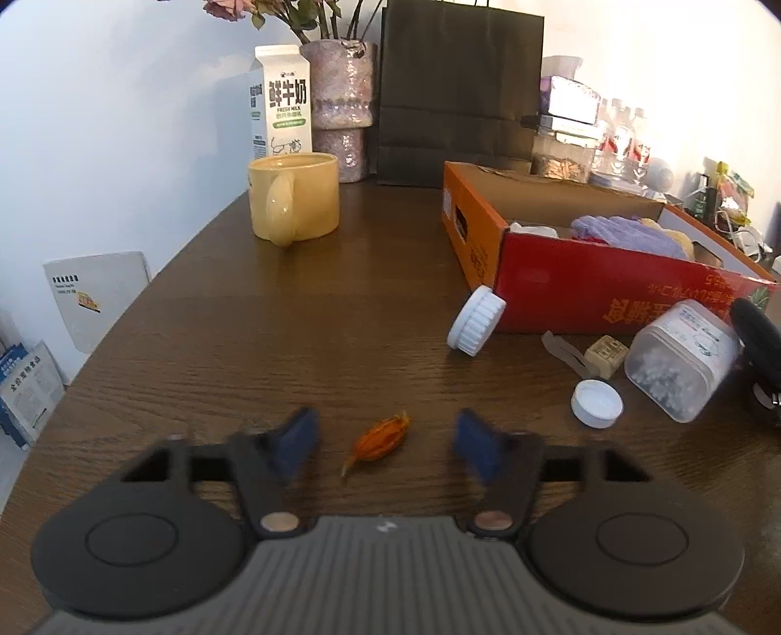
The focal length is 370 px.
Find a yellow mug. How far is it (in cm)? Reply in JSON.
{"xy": [292, 195], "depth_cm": 29.3}
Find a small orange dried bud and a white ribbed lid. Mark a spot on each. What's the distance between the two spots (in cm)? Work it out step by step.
Small orange dried bud: at (378, 442), depth ≈ 15.4 cm
White ribbed lid: at (476, 320), depth ≈ 19.3 cm
Difference in the image plane ≈ 7.4 cm
Depth difference = 19.3 - 15.4 = 3.9 cm
Distance = √(difference in the image plane² + depth difference²) = √(7.4² + 3.9²) = 8.4 cm
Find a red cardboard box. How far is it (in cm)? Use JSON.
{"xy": [609, 292], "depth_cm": 21.1}
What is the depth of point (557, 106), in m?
0.46
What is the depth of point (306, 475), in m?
0.15
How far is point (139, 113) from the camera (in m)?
0.53
